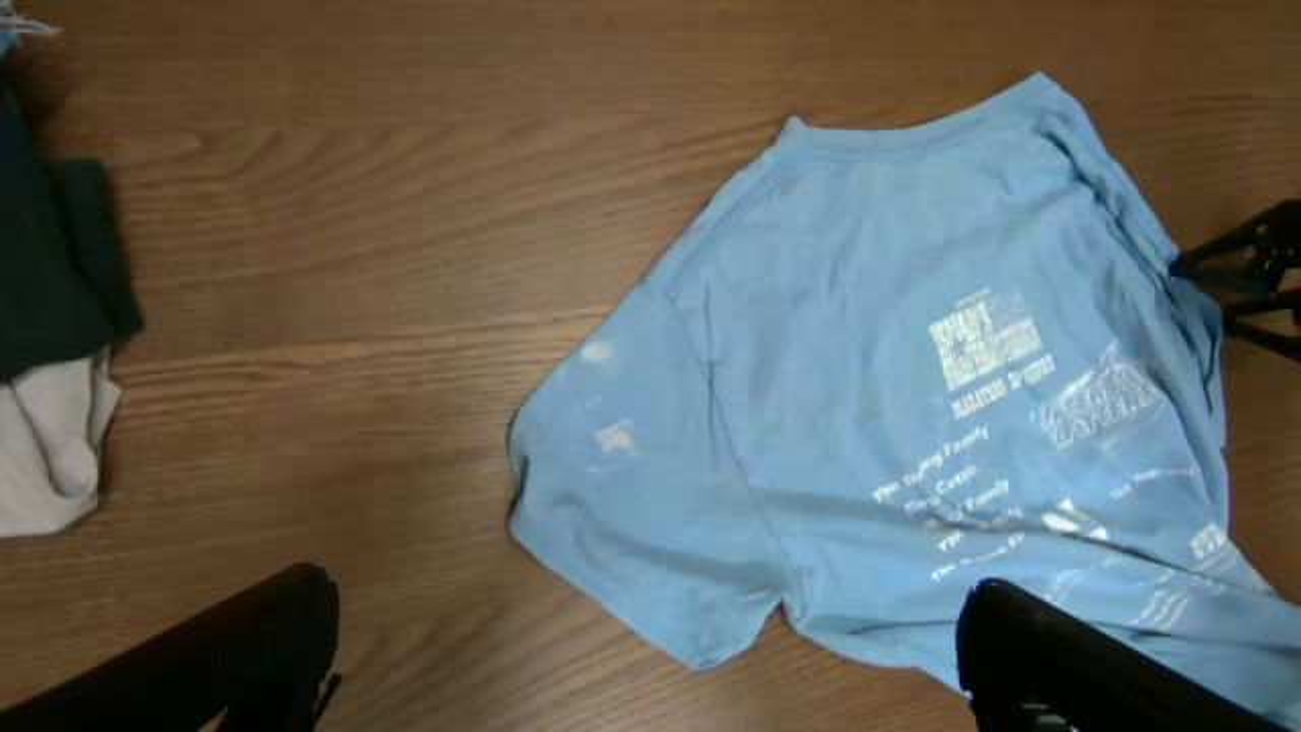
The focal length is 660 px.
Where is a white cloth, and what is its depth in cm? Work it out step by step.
Pixel: (49, 440)
Edge pixels: (60, 362), (60, 529)
Span in the image = 529 - 362 = 167 px
Real span ~ 7.8 cm
Depth = focal length * real span / span in the image = 660 * 7.8 / 167 = 30.8 cm
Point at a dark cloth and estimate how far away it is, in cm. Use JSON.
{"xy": [49, 265], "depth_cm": 30.3}
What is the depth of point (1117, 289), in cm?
50.8
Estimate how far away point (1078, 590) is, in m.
0.476
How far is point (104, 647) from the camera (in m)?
0.328
